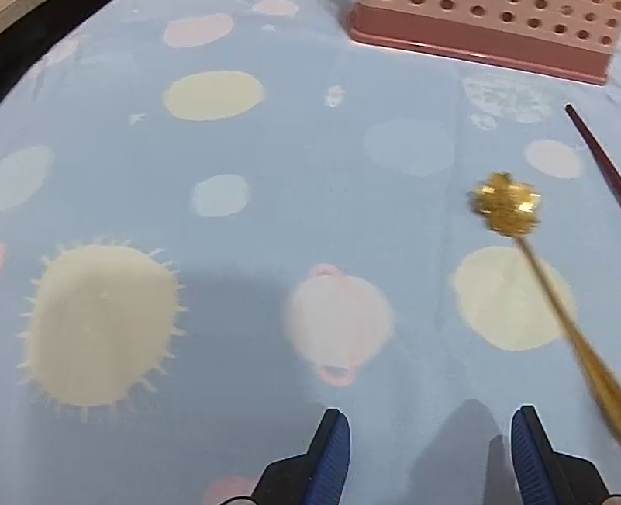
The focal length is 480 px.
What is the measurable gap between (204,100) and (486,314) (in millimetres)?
173

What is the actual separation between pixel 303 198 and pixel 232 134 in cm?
5.5

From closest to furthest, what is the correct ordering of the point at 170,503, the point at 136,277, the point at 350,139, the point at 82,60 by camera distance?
the point at 170,503 < the point at 136,277 < the point at 350,139 < the point at 82,60

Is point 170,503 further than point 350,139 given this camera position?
No

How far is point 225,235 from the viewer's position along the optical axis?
174 millimetres

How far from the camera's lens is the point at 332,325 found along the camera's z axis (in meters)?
0.149

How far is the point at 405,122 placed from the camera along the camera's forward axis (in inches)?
8.70

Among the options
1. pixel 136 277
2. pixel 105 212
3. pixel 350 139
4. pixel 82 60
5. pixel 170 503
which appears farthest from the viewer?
pixel 82 60

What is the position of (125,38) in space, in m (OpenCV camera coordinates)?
(-0.136, -0.147, 0.292)

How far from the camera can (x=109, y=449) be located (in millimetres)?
123

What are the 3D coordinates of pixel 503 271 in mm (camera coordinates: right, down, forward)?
(69, 6, 162)

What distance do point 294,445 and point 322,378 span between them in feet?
0.072

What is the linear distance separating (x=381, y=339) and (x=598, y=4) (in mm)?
260

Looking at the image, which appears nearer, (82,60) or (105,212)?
(105,212)

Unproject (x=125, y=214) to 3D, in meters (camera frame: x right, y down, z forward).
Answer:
(-0.076, -0.016, 0.183)

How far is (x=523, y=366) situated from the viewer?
0.447 ft

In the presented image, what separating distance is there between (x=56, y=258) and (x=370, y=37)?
216 mm

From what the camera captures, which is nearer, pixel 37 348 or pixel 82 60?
pixel 37 348

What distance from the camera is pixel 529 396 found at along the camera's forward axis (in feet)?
0.425

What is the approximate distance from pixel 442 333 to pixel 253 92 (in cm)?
16.0

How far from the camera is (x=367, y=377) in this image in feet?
0.450

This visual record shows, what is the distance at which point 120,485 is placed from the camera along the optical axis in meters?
0.116

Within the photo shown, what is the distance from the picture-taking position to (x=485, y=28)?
25.9 centimetres
